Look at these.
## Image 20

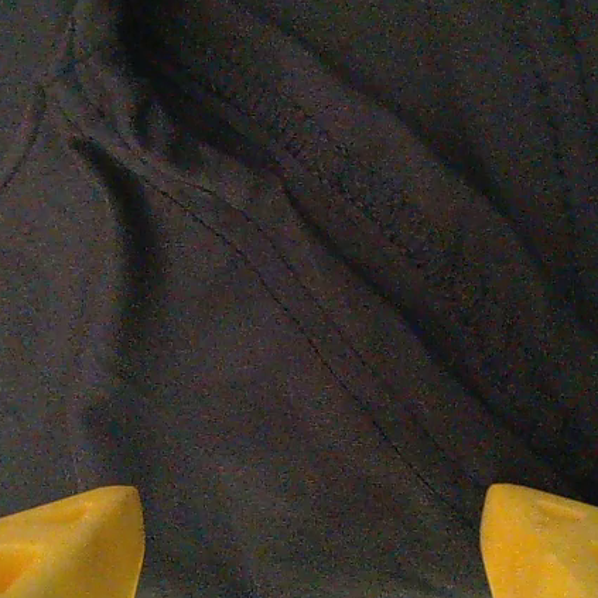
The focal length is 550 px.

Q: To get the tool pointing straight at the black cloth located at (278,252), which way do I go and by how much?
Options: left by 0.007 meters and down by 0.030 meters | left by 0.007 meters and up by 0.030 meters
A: left by 0.007 meters and up by 0.030 meters
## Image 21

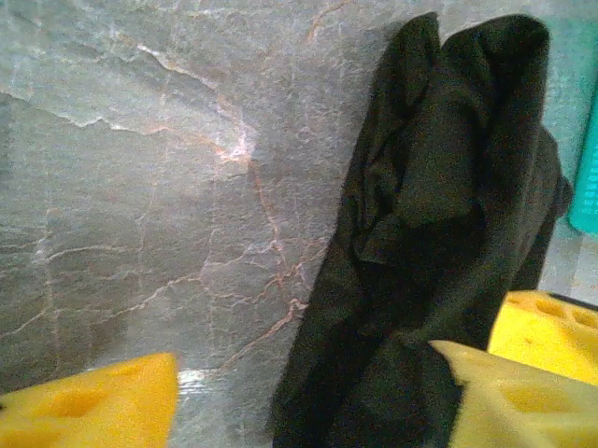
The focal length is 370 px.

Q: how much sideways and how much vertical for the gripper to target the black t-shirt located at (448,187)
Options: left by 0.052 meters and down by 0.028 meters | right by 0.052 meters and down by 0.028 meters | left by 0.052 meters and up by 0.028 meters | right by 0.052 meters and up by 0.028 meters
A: right by 0.052 meters and up by 0.028 meters
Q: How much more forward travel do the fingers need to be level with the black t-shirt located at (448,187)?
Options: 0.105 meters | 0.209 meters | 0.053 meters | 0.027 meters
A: 0.053 meters
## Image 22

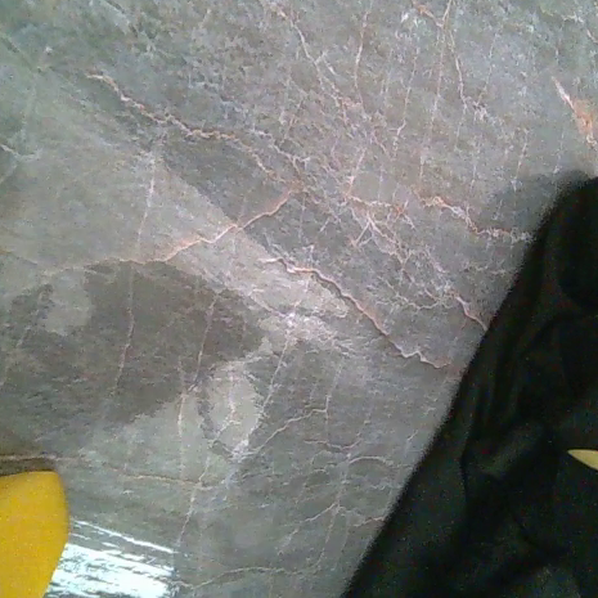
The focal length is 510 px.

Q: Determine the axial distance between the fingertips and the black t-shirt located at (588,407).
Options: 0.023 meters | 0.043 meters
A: 0.043 meters
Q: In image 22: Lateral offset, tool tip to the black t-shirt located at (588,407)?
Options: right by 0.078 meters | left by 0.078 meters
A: right by 0.078 meters
